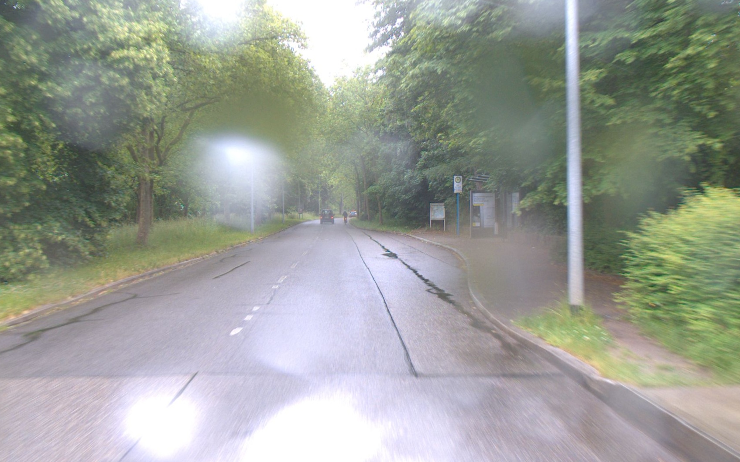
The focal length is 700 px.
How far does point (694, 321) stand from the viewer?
285 inches

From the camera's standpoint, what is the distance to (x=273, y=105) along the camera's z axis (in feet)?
92.7

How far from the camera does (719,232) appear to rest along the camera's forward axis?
6.79 meters

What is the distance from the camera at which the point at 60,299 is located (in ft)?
40.6

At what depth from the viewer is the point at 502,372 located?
7.15 meters

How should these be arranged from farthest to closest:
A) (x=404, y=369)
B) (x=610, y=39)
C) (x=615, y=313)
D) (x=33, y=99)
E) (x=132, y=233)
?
1. (x=132, y=233)
2. (x=33, y=99)
3. (x=610, y=39)
4. (x=615, y=313)
5. (x=404, y=369)

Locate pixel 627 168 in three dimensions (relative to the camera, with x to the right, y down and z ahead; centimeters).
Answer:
(413, -95, 1130)

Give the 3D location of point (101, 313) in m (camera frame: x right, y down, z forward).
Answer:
(-4.44, 1.30, 11.63)

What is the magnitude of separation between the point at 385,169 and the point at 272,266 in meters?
39.2

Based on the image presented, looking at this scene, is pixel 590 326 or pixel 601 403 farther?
pixel 590 326

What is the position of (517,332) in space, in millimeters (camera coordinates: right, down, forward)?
(1864, 1224, 8953)

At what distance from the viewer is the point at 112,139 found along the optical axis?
55.6ft

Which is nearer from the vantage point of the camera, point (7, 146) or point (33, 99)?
point (7, 146)

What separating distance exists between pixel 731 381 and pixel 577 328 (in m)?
2.56

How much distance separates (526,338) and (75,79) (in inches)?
493

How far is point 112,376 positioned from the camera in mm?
6968

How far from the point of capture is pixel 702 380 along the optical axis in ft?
18.4

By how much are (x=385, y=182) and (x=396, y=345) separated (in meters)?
44.9

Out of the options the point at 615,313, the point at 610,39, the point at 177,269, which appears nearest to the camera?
the point at 615,313

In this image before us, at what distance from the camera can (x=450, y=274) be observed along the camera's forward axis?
60.4 feet

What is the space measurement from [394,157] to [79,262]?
129 feet

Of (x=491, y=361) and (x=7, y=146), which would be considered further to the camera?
(x=7, y=146)

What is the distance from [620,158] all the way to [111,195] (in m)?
13.3
